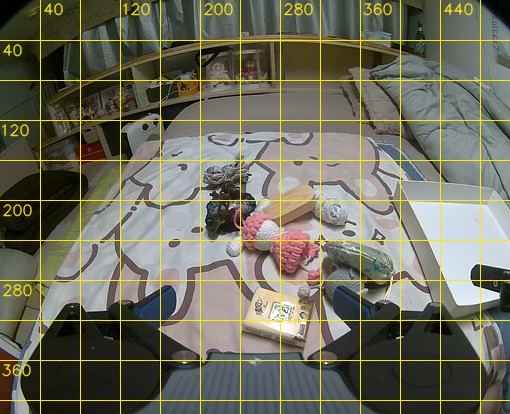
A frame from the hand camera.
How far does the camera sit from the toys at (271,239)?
330 mm
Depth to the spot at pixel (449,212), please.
377 mm
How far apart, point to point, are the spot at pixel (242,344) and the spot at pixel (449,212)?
475 mm
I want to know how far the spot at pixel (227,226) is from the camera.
393 mm
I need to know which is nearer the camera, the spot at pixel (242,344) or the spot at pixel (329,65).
The spot at pixel (242,344)
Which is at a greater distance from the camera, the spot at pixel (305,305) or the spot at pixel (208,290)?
The spot at pixel (208,290)
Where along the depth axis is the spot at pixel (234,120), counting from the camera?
787 mm
